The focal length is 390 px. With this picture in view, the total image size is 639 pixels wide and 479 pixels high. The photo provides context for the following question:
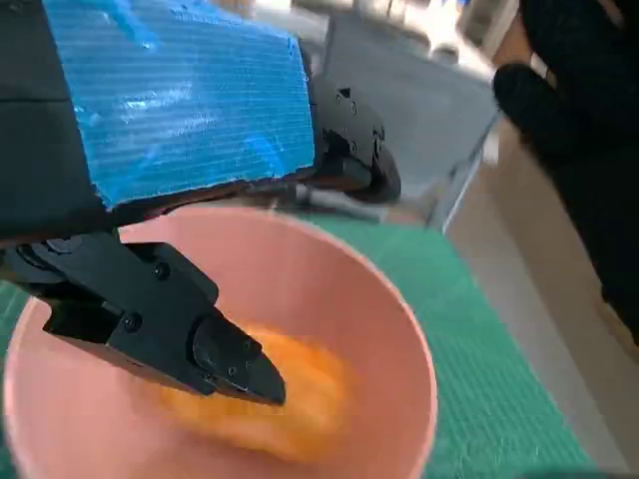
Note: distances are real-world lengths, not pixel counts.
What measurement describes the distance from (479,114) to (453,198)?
31.5cm

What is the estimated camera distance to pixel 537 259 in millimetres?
1991

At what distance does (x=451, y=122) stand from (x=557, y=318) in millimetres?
1120

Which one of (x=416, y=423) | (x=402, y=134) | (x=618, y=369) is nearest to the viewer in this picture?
(x=416, y=423)

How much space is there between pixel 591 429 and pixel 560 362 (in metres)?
0.255

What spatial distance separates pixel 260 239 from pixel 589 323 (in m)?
1.896

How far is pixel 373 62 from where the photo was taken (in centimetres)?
87.2

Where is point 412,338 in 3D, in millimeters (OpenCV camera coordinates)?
(57, 58, 234)

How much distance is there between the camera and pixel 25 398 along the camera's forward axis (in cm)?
14.3

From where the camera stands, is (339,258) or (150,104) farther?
(339,258)

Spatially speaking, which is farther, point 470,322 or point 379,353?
point 470,322

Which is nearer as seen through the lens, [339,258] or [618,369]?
[339,258]

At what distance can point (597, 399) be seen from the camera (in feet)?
4.470

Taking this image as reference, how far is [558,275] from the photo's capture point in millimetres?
1921

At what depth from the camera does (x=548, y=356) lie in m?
1.465

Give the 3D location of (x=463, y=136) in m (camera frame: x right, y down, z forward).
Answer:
(0.398, -0.290, 1.067)

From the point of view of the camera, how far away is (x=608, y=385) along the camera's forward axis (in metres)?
1.425

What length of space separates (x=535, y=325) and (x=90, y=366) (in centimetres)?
173.8

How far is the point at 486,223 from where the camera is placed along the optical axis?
7.098ft

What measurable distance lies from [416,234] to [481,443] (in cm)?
25.8

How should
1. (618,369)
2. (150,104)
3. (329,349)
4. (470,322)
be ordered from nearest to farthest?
(150,104) < (329,349) < (470,322) < (618,369)

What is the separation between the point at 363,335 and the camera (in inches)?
10.36

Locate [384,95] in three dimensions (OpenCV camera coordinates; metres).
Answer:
(0.158, -0.348, 0.927)
